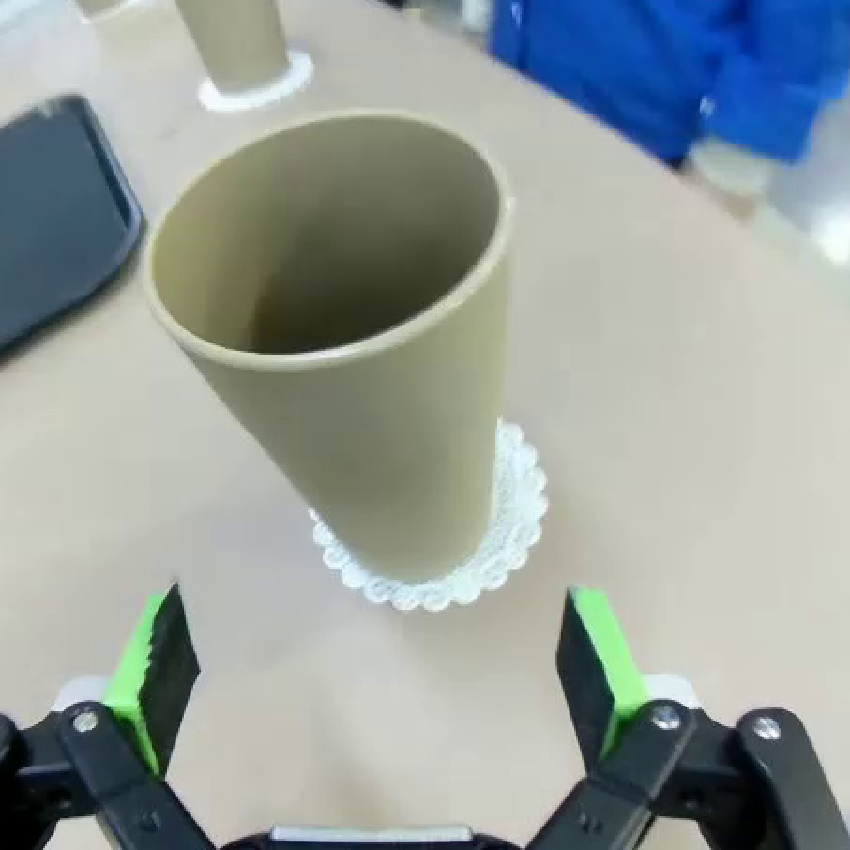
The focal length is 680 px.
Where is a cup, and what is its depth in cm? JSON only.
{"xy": [325, 269], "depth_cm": 20.8}
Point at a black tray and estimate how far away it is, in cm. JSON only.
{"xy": [25, 226], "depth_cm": 46.0}
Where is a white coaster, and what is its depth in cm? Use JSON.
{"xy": [520, 503], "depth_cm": 26.7}
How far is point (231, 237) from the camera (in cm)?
18.1
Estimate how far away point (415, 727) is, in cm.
23.1
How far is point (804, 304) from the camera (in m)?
0.287
